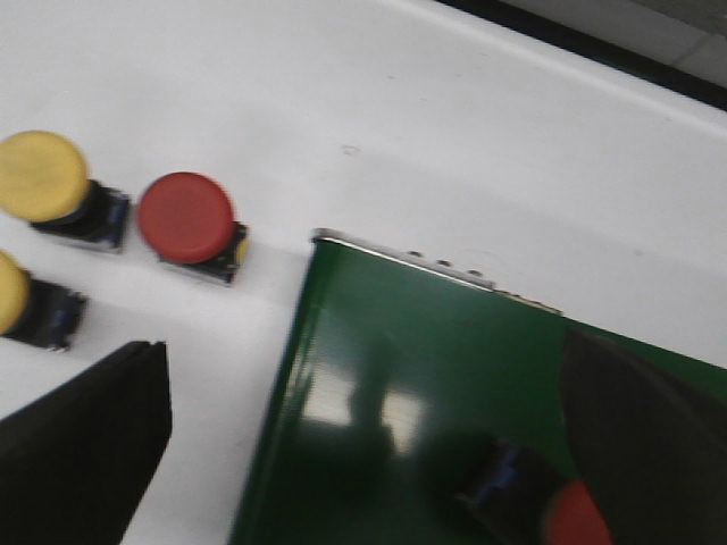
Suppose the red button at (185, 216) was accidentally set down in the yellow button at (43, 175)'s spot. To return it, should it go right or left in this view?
right
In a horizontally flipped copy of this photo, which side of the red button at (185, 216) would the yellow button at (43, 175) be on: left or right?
right
